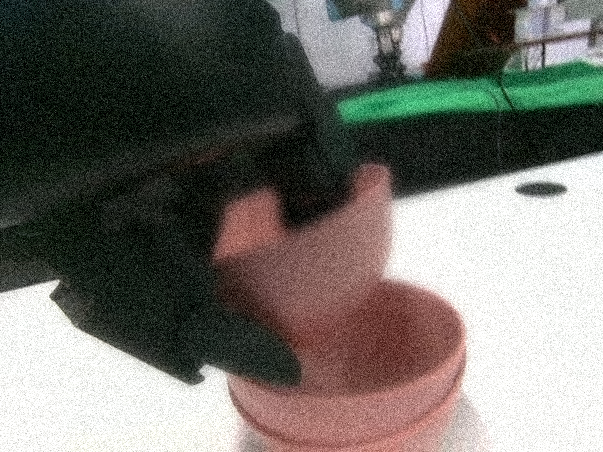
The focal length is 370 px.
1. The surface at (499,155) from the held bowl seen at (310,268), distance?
Approx. 746 mm.
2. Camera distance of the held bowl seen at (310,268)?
Approx. 120 mm.
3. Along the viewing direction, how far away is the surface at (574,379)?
Approx. 204 mm.
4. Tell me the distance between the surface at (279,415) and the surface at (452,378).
Approx. 71 mm.
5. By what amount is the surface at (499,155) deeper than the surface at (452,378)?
Approx. 591 mm.
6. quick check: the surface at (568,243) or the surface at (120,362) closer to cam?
The surface at (120,362).
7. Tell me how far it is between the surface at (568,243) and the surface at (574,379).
Approx. 180 mm.
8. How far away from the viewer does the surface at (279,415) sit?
Approx. 139 mm.
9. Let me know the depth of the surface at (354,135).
Approx. 752 mm.
